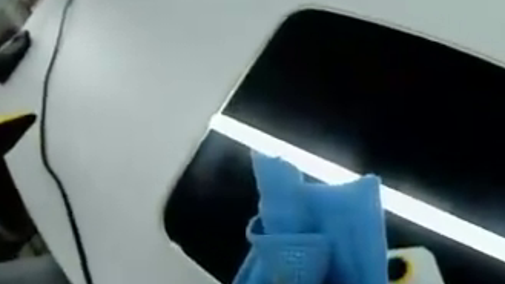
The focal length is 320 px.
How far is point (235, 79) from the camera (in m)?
0.20
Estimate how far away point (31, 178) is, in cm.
23.9
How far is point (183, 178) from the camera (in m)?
0.18
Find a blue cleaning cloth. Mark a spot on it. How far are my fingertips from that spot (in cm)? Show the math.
Where the fingertips would meet: pixel (314, 279), depth ≈ 12.8 cm
Blue cleaning cloth: pixel (316, 235), depth ≈ 10.6 cm
Forward = object depth - fingertip depth = 10.6 - 12.8 = -2.2 cm
Right of the fingertips ≈ -0.1 cm
Down from the fingertips ≈ -2.6 cm
Distance = sqrt(forward^2 + right^2 + down^2) = sqrt((-2.2)^2 + (-0.1)^2 + (-2.6)^2) = 3.4 cm
